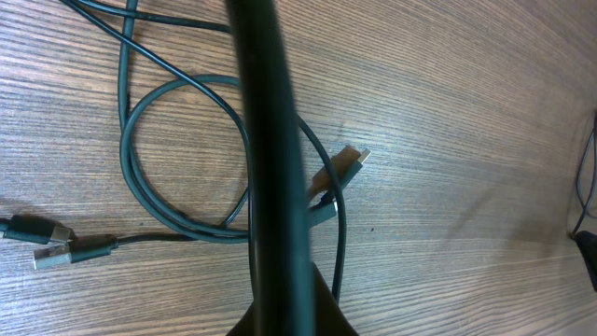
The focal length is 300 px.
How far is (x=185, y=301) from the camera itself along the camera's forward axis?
18.3 cm

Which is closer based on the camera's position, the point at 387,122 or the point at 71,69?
the point at 71,69

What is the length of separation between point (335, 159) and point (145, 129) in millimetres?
122

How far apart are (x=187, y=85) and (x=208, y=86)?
0.011 m

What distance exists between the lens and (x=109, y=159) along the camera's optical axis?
15.1 centimetres

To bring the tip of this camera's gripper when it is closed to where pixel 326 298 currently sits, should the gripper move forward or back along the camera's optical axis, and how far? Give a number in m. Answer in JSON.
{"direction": "back", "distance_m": 0.027}

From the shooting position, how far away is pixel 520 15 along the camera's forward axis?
0.292 meters

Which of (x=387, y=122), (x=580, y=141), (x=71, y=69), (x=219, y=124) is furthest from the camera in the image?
(x=580, y=141)

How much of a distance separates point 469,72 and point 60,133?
305 millimetres

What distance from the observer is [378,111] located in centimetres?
22.8

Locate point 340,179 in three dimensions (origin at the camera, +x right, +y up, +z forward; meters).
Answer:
(0.030, -0.008, 0.221)

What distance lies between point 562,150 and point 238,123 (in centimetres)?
43.5

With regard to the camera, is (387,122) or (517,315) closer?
(387,122)

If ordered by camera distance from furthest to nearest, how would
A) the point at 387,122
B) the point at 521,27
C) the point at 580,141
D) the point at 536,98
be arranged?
the point at 580,141, the point at 536,98, the point at 521,27, the point at 387,122

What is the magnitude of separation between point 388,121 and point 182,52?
15.3cm

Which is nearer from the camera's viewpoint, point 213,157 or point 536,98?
point 213,157

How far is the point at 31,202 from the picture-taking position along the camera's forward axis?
0.139m

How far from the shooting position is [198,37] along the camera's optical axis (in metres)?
0.160

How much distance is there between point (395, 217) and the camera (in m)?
0.259

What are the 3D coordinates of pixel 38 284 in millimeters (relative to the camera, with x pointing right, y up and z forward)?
(-127, -56, 146)

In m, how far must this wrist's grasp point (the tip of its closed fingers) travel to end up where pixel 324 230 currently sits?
0.130

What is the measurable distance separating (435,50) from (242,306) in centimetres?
24.4

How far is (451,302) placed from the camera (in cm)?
32.7

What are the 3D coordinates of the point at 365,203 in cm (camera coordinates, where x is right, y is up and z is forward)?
(5.2, -2.8, 23.9)

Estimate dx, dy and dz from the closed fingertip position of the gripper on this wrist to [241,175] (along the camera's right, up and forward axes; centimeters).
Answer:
(-3.5, 2.9, 9.1)

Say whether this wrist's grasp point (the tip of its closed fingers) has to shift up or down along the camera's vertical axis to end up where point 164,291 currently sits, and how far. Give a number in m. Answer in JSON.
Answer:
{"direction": "down", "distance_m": 0.038}

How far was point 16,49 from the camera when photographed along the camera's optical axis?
127 millimetres
